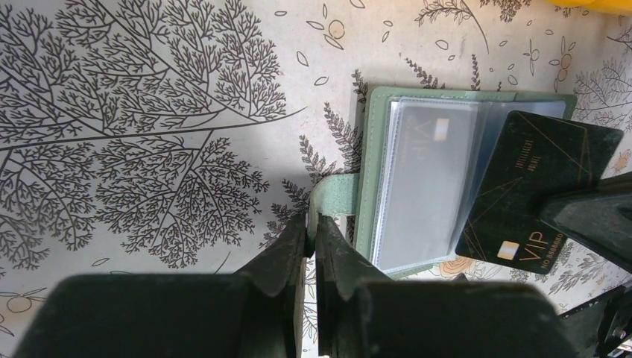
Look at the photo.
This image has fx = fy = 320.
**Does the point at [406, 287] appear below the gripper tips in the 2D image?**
yes

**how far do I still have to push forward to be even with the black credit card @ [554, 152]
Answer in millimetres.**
34

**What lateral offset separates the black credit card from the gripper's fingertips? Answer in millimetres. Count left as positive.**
-123

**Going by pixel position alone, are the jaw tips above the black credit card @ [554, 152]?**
no

